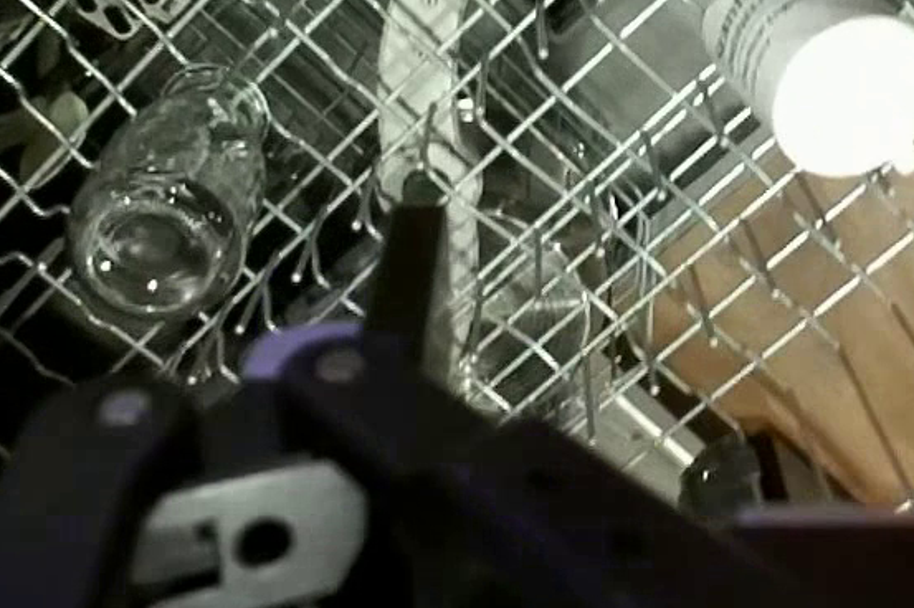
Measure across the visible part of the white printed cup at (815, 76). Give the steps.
Real span: about 7.3 cm
Edge pixels: (767, 128), (881, 8)
Span in pixels = sqrt((881 - 767)^2 + (128 - 8)^2) = 166 px
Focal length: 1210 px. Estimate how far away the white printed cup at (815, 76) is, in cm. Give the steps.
Distance = focal length * real span / span in pixels = 1210 * 7.3 / 166 = 53.2 cm
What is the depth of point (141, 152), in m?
0.532
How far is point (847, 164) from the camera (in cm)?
56.4
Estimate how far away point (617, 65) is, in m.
0.666
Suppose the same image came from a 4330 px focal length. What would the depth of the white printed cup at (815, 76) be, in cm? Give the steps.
Distance = focal length * real span / span in pixels = 4330 * 7.3 / 166 = 190.4 cm
